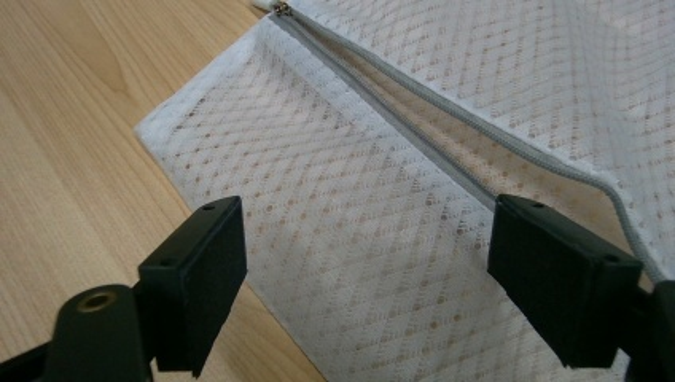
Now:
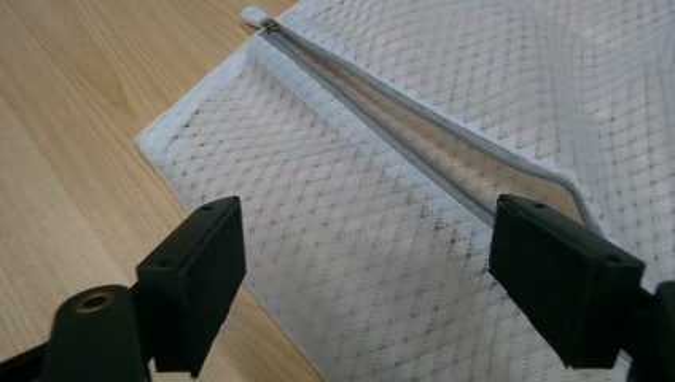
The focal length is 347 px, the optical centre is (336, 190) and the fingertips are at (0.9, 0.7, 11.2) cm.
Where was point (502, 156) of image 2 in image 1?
[531, 155]
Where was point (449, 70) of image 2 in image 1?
[474, 61]
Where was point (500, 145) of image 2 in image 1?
[531, 143]
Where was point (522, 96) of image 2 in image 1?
[555, 90]
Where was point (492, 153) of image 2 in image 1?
[521, 151]
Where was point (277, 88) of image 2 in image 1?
[288, 76]
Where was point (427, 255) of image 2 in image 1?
[449, 260]
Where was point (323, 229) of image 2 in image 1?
[338, 230]
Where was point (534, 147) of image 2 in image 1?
[569, 146]
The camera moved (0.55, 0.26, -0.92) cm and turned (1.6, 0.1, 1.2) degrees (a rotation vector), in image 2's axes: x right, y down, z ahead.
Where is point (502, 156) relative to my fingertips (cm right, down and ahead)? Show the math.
Match in image 1: (531, 155)
Lens distortion: small
Corrected for the turn = (531, 155) rotated by (-1.6, -0.1, -1.2) degrees = (529, 161)
Shift in x = 529 - 502 = 27 px
Pixels from centre = 529 - 336 = 193 px
Depth = (focal length * move right - pixels from centre * move ahead) / shift = (347 * 0.55 - 193 * (-0.92)) / 27 = (190.85 - (-177.56)) / 27 = 368.41 / 27 = 13.6 cm
Right of the camera = (x - centre x) * depth / focal length = (502 - 336) * 13.6 / 347 = 6.5 cm
Down from the camera = (y - centre y) * depth / focal length = (156 - 190) * 13.6 / 347 = -1.3 cm
From the fingertips = (right, down, depth) - fingertips = (6.5, -1.3, 13.6) - (0.9, 0.7, 11.2) = (5.6, -2.0, 2.4) cm
Is that point where the fingertips would close? no
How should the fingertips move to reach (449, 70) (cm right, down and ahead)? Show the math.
Match in image 1: (474, 61)
Lens distortion: small
Corrected for the turn = (474, 61) rotated by (-1.6, -0.1, -1.2) degrees = (469, 69)
Shift in x = 469 - 449 = 20 px
Pixels from centre = 469 - 336 = 133 px
Depth = (focal length * move right - pixels from centre * move ahead) / shift = (347 * 0.55 - 133 * (-0.92)) / 20 = (190.85 - (-122.36)) / 20 = 313.21 / 20 = 15.7 cm
Right of the camera = (x - centre x) * depth / focal length = (449 - 336) * 15.7 / 347 = 5.1 cm
Down from the camera = (y - centre y) * depth / focal length = (70 - 190) * 15.7 / 347 = -5.4 cm
From the fingertips = (right, down, depth) - fingertips = (5.1, -5.4, 15.7) - (0.9, 0.7, 11.2) = (4.2, -6.1, 4.5) cm
Is that point where the fingertips would close? no
